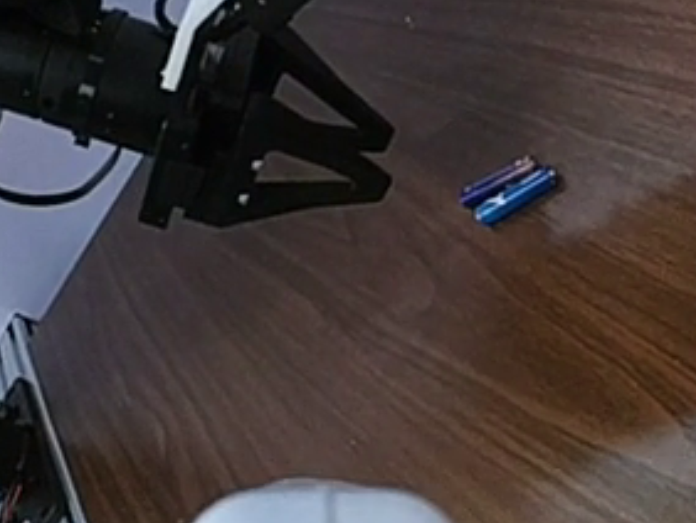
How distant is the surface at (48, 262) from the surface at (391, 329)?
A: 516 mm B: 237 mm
A
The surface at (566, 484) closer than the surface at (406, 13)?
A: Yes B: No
A
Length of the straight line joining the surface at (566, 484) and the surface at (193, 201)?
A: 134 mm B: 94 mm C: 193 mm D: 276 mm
C
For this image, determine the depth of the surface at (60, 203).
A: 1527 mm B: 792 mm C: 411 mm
B
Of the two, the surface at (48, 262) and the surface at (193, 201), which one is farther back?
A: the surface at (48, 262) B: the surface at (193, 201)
A
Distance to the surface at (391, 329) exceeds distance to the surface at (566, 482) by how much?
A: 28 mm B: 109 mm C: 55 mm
B
